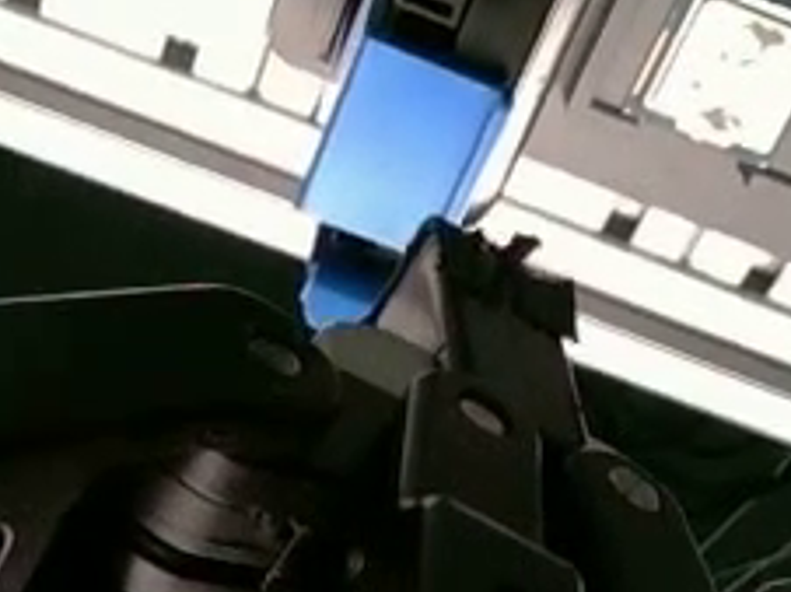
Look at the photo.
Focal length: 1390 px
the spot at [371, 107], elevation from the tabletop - 15.6 centimetres
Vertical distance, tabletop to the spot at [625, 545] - 23.6 centimetres
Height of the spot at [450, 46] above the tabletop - 15.3 centimetres
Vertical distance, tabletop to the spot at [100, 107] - 0.0 centimetres
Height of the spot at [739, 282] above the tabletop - 0.0 centimetres
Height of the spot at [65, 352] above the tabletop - 24.4 centimetres
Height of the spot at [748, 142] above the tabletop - 1.8 centimetres
